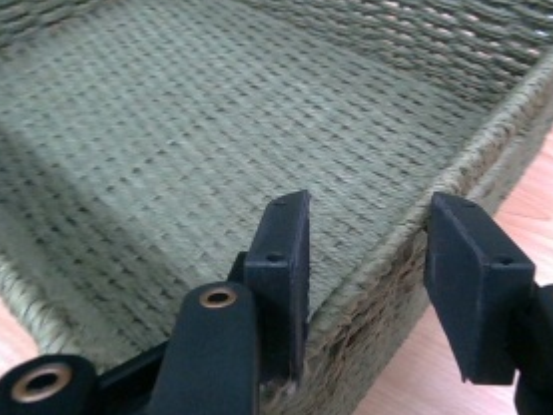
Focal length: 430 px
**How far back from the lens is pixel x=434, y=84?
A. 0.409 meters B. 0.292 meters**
B

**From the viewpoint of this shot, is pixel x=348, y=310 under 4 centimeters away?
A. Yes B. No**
B

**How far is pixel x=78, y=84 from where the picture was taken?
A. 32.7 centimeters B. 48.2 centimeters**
A

